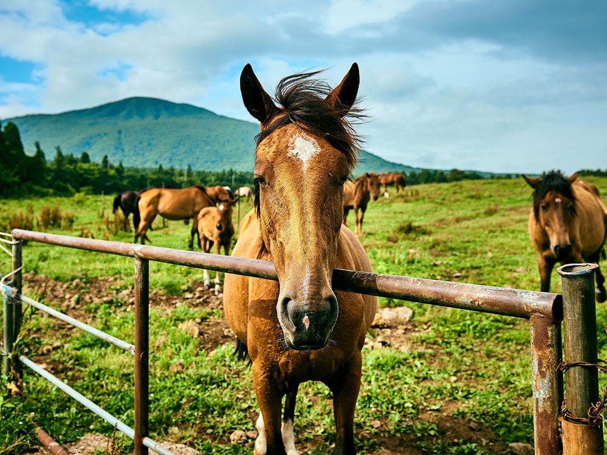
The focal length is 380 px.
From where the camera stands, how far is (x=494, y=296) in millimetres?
1143

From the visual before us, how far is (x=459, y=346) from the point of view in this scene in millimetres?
4938

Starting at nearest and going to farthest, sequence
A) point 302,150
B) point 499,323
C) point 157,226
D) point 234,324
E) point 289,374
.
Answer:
point 302,150 → point 289,374 → point 234,324 → point 499,323 → point 157,226

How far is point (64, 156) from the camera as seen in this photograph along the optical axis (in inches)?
2795

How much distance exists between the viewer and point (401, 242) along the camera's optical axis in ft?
37.4

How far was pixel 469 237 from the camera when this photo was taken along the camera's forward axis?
11959 millimetres

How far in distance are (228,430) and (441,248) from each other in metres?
8.27

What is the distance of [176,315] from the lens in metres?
5.93

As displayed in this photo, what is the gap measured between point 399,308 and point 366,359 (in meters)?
1.75

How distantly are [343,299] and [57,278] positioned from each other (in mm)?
7925

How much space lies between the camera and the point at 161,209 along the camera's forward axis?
1339 centimetres

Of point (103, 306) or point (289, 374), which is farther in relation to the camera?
point (103, 306)

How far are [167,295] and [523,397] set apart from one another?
18.8ft

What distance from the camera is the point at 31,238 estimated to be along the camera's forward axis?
3.12 metres

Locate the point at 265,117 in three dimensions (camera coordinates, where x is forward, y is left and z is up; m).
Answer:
(2.18, 0.22, 0.63)

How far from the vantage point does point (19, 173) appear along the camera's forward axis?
125 ft

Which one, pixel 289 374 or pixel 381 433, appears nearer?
pixel 289 374

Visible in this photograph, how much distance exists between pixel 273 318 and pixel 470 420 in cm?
252

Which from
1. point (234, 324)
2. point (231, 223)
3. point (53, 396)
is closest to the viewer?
point (234, 324)

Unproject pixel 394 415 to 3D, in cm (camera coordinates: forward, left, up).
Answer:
(350, -84, -173)

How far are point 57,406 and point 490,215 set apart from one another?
1646cm

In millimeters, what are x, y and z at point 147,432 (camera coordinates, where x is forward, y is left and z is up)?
(2434, 988, -1296)
